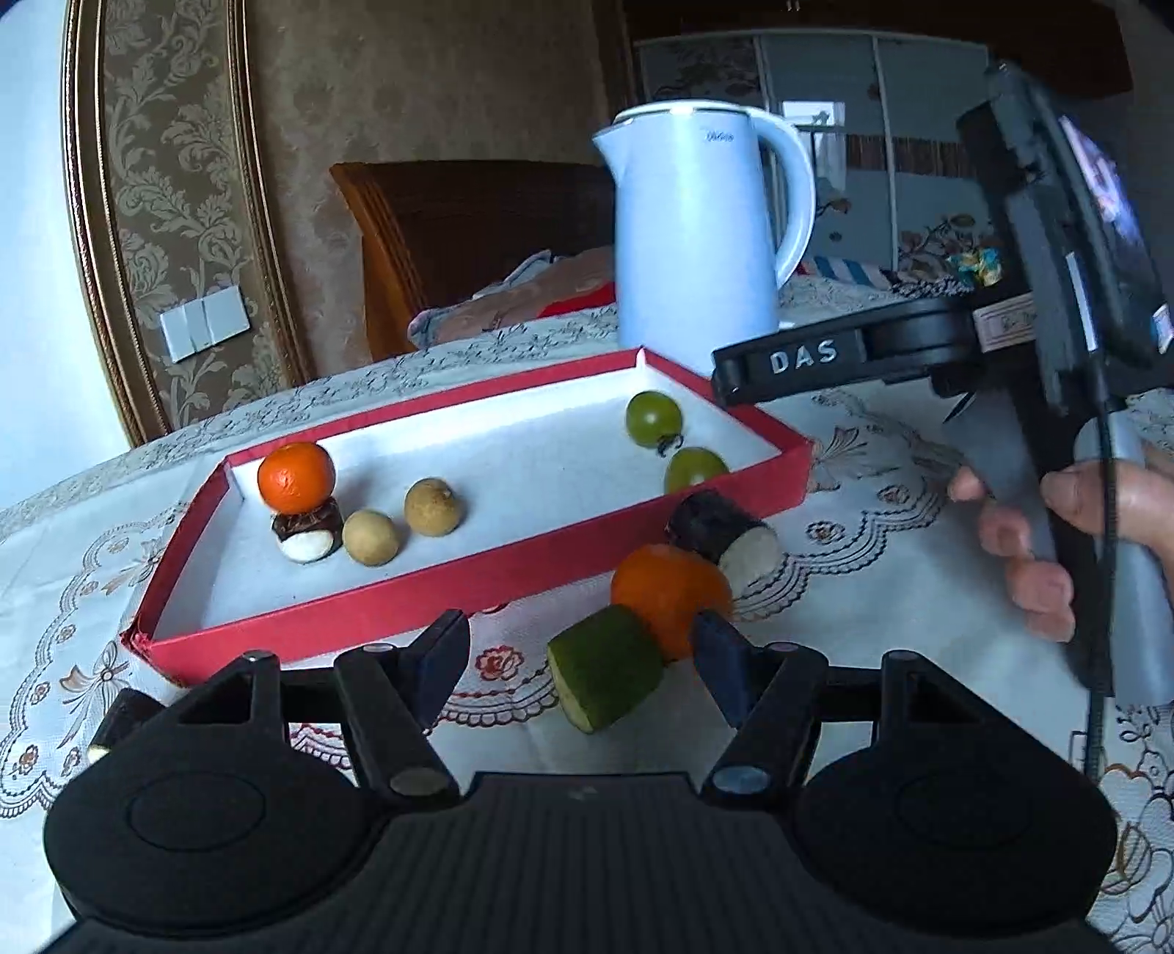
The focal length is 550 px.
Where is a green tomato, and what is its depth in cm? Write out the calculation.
Position in the image: (654, 415)
Endpoints: (626, 419), (682, 419)
Size in the image = 682 - 626 = 56 px
Real size ≈ 3.3 cm
Distance from the camera = focal length · real size / size in the image = 550 · 3.3 / 56 = 32.4 cm
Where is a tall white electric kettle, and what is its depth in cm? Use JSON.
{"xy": [703, 273], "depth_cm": 41.7}
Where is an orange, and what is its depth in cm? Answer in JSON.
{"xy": [666, 584], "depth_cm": 17.6}
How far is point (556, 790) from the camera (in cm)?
5.8
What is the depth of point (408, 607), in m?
0.205
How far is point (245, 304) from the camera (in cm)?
85.7
